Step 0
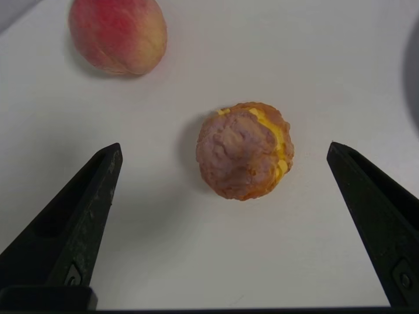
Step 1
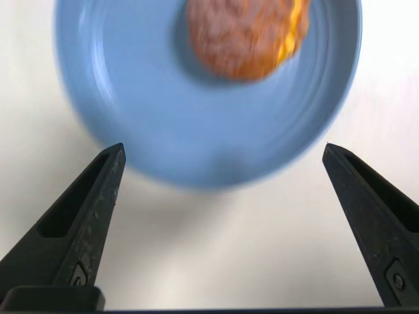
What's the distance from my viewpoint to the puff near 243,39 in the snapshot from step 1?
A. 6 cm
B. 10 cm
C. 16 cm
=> C
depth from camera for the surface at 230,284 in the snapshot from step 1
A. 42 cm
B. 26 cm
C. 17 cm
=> B
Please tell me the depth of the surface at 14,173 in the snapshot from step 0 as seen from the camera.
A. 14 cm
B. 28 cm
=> B
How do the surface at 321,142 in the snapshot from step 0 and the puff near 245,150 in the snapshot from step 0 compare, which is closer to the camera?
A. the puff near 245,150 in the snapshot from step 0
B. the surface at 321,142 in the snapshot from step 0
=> A
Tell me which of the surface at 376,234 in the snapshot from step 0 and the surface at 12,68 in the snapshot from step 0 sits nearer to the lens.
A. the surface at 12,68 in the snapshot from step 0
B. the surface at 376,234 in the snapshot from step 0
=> B
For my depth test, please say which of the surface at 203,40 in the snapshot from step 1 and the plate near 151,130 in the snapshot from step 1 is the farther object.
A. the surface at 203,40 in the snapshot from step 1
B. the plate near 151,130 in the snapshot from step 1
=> B
